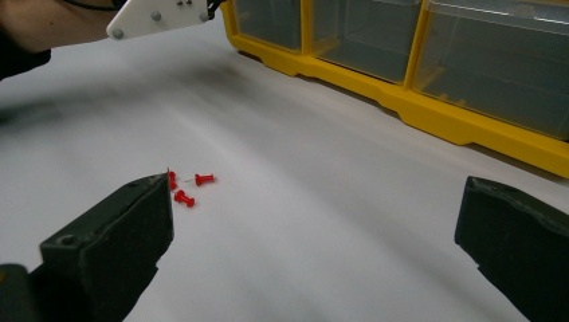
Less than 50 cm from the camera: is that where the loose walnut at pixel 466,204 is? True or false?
no loose walnut in view
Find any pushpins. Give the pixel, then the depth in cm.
185,201, 20.6 cm
